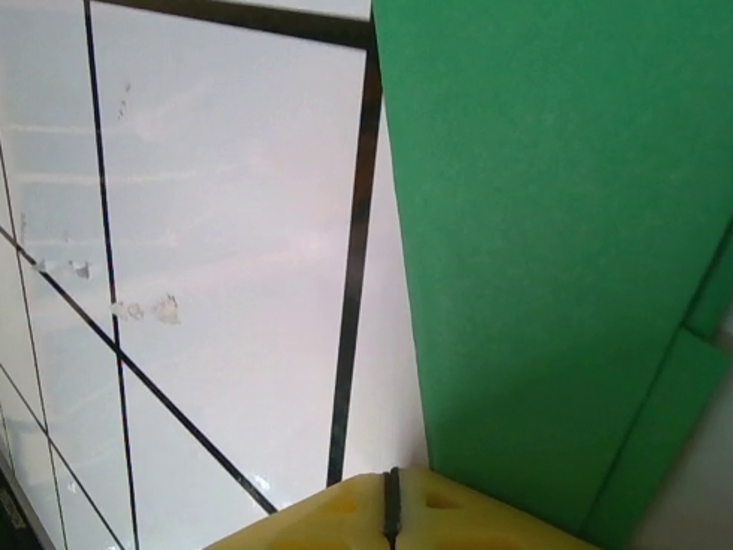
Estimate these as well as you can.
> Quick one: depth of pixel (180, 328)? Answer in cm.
14.6cm.
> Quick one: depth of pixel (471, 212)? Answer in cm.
7.3cm.
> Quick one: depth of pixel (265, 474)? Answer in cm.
13.0cm.
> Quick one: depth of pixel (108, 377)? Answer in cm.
19.7cm.
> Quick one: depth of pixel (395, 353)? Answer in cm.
9.0cm.
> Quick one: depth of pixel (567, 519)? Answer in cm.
7.3cm.
